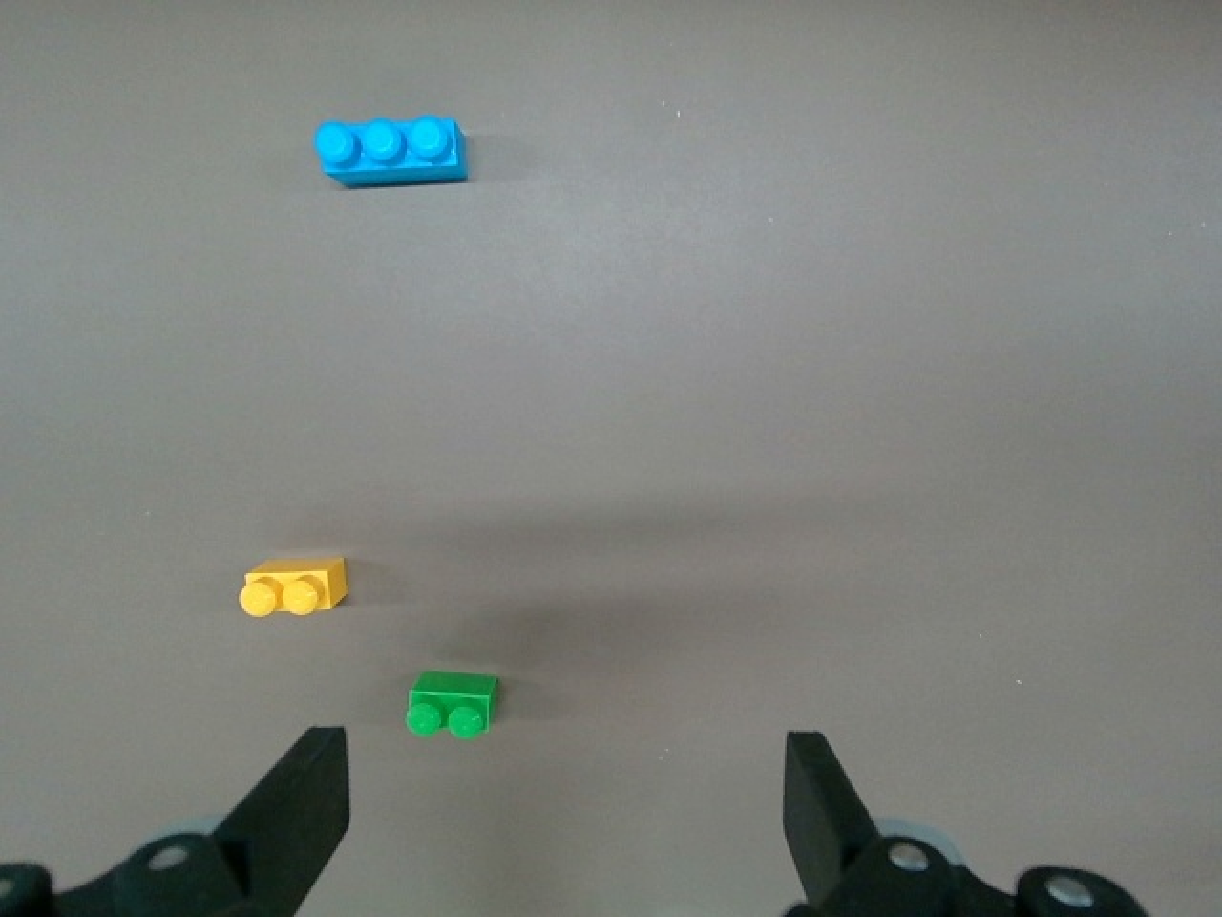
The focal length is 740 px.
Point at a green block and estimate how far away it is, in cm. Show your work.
Position in the image: (447, 698)
Edges: (409, 701), (492, 708)
Size in pixels = √((492 − 409)² + (708 − 701)²) = 83 px
Actual size ≈ 6.5 cm
Distance = focal length × actual size / size in pixels = 740 × 6.5 / 83 = 58.0 cm
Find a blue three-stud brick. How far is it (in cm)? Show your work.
Position in the image: (384, 151)
Edges: (320, 155), (465, 146)
Size in pixels = √((465 − 320)² + (155 − 146)²) = 145 px
Actual size ≈ 9.7 cm
Distance = focal length × actual size / size in pixels = 740 × 9.7 / 145 = 49.5 cm
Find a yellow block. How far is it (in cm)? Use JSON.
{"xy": [294, 583], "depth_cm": 54.9}
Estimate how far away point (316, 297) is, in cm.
56.2
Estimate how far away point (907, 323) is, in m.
0.57
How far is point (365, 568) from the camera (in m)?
0.60
